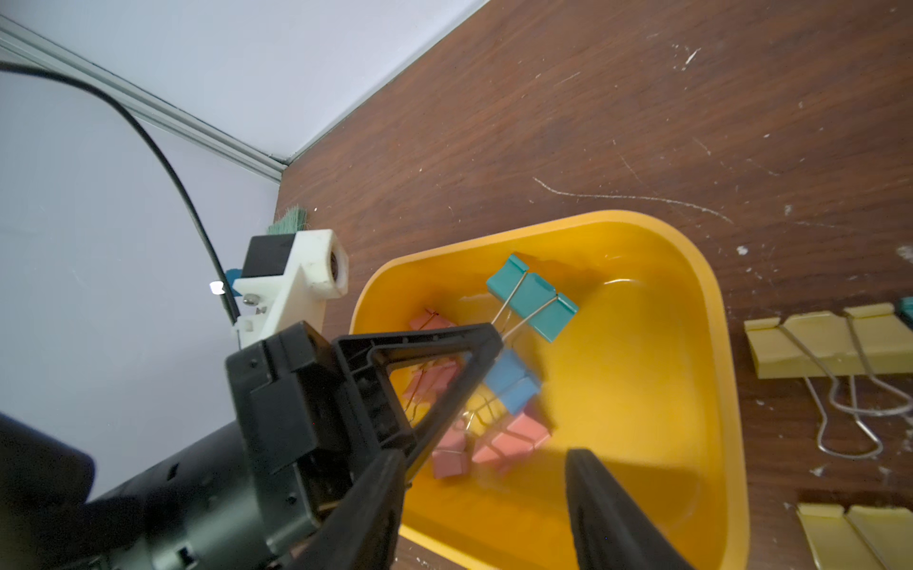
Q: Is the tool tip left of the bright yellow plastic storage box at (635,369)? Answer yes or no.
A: Yes.
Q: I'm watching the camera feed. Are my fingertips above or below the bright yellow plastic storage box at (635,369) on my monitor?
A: Below.
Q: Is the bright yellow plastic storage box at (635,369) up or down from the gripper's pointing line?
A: Down.
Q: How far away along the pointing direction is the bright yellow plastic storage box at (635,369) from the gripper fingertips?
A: 9.1cm.
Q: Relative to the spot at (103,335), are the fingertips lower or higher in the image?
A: Lower.
